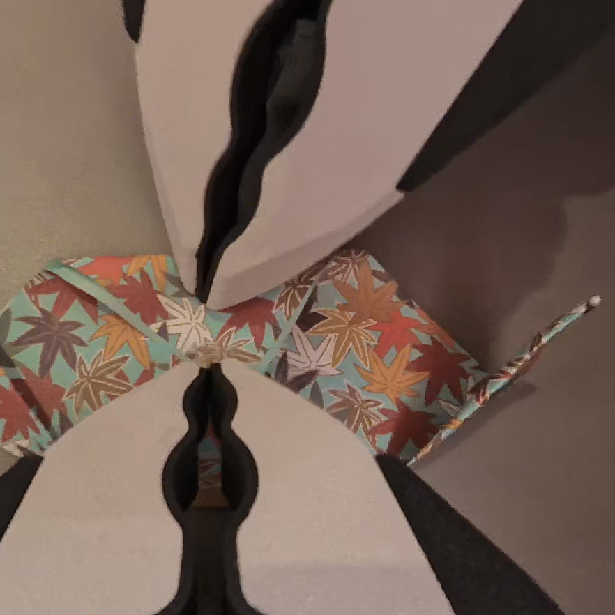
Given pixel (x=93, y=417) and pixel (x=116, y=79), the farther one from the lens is pixel (x=116, y=79).
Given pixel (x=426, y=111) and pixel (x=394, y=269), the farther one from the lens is pixel (x=394, y=269).
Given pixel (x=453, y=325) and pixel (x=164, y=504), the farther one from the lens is pixel (x=453, y=325).
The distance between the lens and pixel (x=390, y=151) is 11.1 cm.
